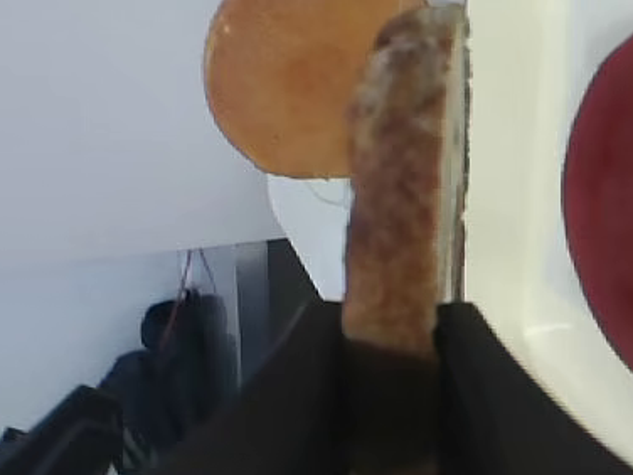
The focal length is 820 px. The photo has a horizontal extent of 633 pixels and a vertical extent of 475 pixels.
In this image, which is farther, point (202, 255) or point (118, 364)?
point (118, 364)

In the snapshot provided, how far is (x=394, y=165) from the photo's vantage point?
0.10m

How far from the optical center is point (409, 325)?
106mm

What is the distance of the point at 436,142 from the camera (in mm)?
104

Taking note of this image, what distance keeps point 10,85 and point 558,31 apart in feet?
2.07

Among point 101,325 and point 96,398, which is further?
point 101,325

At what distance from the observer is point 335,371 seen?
0.334ft

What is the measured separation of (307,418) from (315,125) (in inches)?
9.76

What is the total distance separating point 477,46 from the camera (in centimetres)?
25.6

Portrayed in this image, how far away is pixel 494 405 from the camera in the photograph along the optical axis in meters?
0.09

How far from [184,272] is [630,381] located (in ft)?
4.20

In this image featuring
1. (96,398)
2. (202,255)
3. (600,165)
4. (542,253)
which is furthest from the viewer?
(202,255)

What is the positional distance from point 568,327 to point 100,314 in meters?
1.32

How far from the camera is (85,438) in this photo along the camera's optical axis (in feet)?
1.38

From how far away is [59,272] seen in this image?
1457 millimetres

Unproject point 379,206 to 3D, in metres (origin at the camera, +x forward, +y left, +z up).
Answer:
(0.105, -0.008, 0.004)

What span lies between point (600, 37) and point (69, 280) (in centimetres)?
134.7

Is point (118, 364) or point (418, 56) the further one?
point (118, 364)

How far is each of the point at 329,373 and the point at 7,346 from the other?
4.900ft

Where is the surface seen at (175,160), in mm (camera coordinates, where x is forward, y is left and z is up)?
(816, 136, 75)

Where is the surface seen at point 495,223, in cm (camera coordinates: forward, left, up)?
(27.9, -6.2, 0.5)

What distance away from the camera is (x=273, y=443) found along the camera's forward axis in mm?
81

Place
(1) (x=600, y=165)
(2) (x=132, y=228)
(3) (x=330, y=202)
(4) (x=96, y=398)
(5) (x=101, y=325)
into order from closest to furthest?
(1) (x=600, y=165) → (4) (x=96, y=398) → (3) (x=330, y=202) → (2) (x=132, y=228) → (5) (x=101, y=325)
